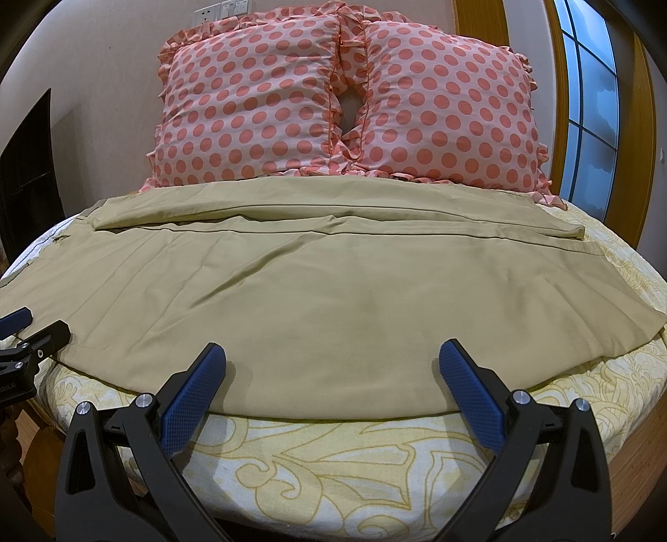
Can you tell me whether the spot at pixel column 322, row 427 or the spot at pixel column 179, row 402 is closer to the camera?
the spot at pixel column 179, row 402

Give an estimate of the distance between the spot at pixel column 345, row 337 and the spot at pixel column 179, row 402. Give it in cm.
8.4 centimeters

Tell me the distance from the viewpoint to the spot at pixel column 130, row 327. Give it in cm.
11.9 centimeters

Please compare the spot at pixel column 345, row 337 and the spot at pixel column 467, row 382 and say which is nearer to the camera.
the spot at pixel column 467, row 382

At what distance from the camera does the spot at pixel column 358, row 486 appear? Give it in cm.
6.7 centimeters

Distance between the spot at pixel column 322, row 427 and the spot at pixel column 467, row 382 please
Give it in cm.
5.9 centimeters

